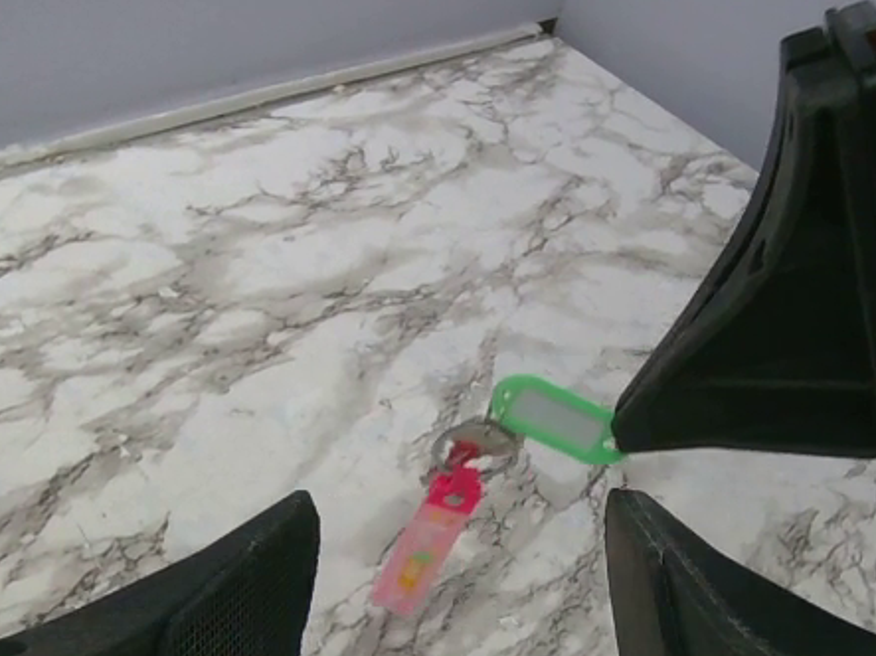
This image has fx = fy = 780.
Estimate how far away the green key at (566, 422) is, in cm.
24.8
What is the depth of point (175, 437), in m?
0.403
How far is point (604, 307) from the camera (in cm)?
54.5
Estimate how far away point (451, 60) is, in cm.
72.7
